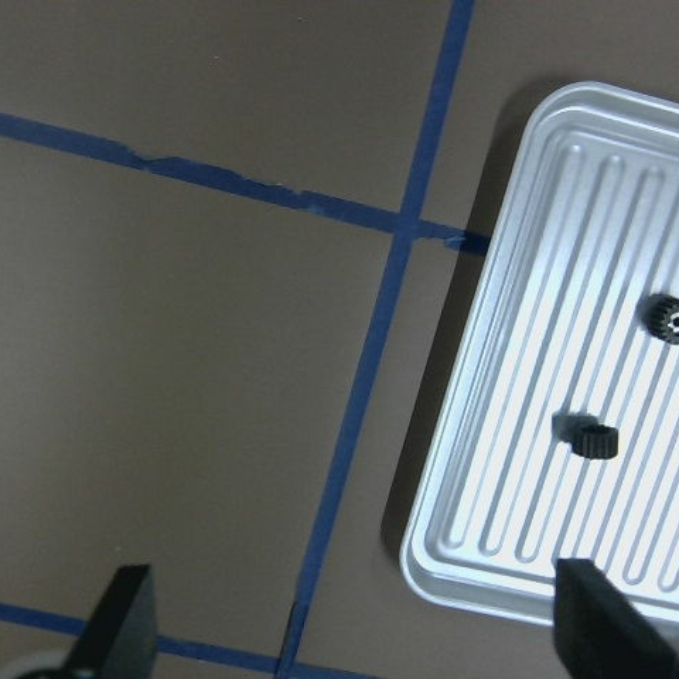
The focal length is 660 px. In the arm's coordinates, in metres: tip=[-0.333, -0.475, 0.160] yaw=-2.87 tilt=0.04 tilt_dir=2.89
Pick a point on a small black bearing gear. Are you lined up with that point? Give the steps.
Small black bearing gear: pixel (674, 318)
Spot straight below the gripper: (312, 410)
Gap right in the picture ≈ 0.176 m
Gap up in the picture ≈ 0.042 m
Picture right, in the arm's axes = (cos(yaw), sin(yaw)) = (cos(-2.87), sin(-2.87)) = (-0.963, -0.268)
Picture up, in the arm's axes = (-sin(yaw), cos(yaw)) = (0.268, -0.963)
Move = gap right × picture right + gap up × picture up = 0.176 × (-0.963, -0.268) + 0.042 × (0.268, -0.963) = (-0.158, -0.088) m
Target = tip + move = (-0.333, -0.475) + (-0.158, -0.088) = (-0.491, -0.563) m
Distance to move = √((-0.158)² + (-0.088)²) = 0.181 m
Lined up (within 0.02 m)? 0.181 ≥ 0.02, so no
